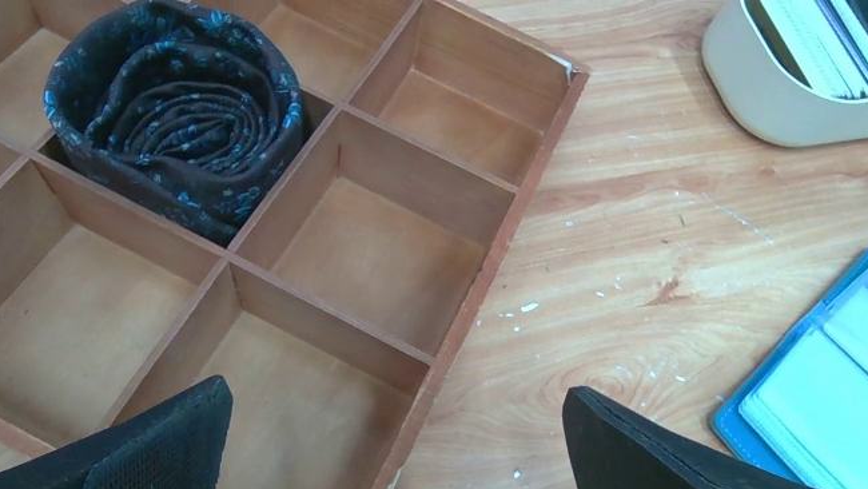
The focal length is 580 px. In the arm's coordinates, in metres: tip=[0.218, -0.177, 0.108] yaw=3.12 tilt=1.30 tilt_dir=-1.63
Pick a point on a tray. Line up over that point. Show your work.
Tray: at (26, 301)
Spot straight below the gripper: (367, 465)
Offset right in the picture ≈ -0.143 m
Offset up in the picture ≈ 0.057 m
Picture right, in the arm's axes = (cos(yaw), sin(yaw)) = (cos(3.12), sin(3.12)) = (-1.000, 0.022)
Picture up, in the arm's axes = (-sin(yaw), cos(yaw)) = (-0.022, -1.000)
Move = offset right × picture right + offset up × picture up = -0.143 × (-1.000, 0.022) + 0.057 × (-0.022, -1.000) = (0.142, -0.060) m
Target = tip + move = (0.218, -0.177) + (0.142, -0.060) = (0.360, -0.237) m
Distance to move = √(0.142² + (-0.060)²) = 0.154 m
Already lined up (within 0.02 m)? 0.154 ≥ 0.02, so no
